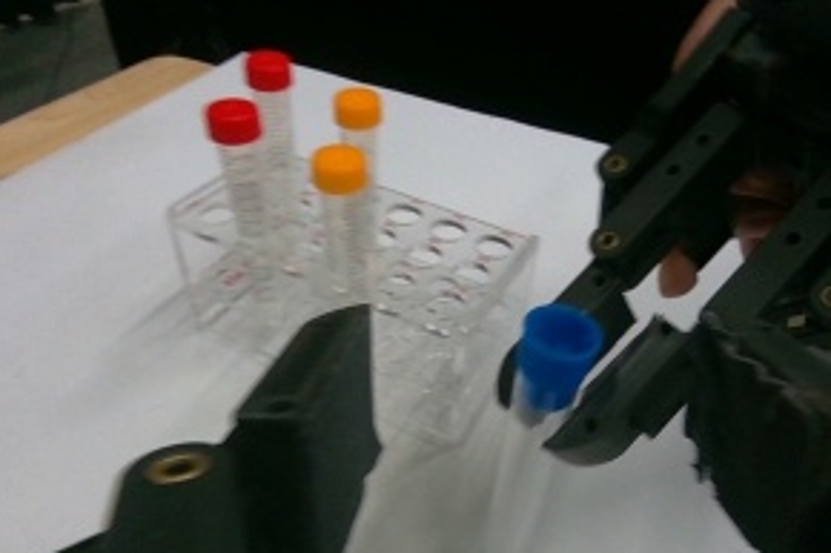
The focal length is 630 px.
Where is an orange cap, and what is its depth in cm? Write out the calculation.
Location: (339, 161)
Endpoints: (313, 169), (365, 169)
Apparent span = 365 - 313 = 52 px
Physical span ≈ 1.9 cm
Distance = focal length * physical span / apparent span = 630 * 1.9 / 52 = 23.0 cm
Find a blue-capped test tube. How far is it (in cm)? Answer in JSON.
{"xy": [563, 333], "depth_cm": 12.8}
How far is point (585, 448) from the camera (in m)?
0.140
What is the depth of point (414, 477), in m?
0.277
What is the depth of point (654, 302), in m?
0.380
